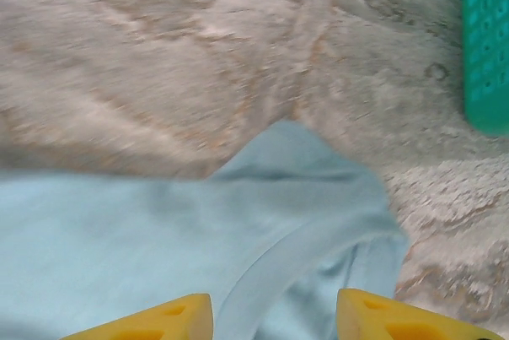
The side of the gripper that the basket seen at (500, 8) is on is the right.
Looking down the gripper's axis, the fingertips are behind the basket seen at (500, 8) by 0.107 m.
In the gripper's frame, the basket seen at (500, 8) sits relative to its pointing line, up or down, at 0.081 m up.
